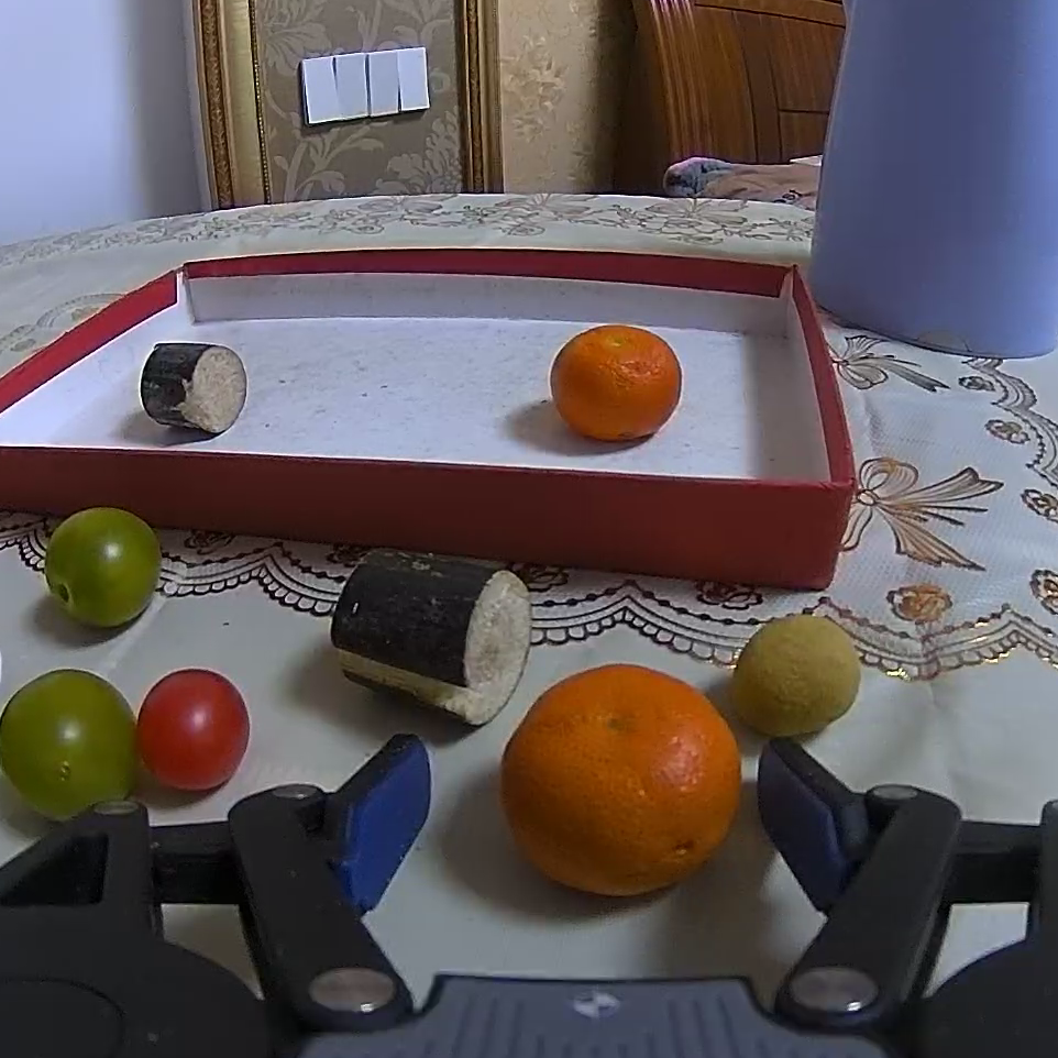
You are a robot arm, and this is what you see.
Taking the blue kettle as the fixed target, in which direction, right or left, must the red tray at column 398, row 416 travel within the frame? Answer in JSON.
Answer: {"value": "right"}
The red tray at column 398, row 416 stays put; to reach it, must the small yellow fruit at column 795, row 680 move farther from the camera or closer to it? Answer in JSON.
Answer: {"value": "farther"}
Is the large orange at column 618, row 773 too wide for a parallel gripper with a 0.9 inches stroke? Answer in JSON.
Answer: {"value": true}
